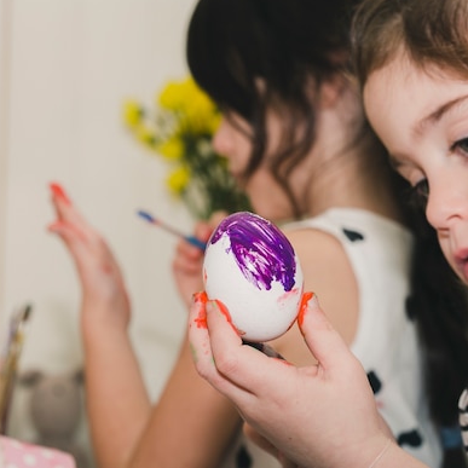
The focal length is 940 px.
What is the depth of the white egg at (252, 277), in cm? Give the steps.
Edges: (250, 212), (250, 342)
Real size ~ 8.3 cm
Size in the image = 342 - 212 = 130 px
Distance from the camera = focal length * real size / size in the image = 940 * 8.3 / 130 = 60.0 cm
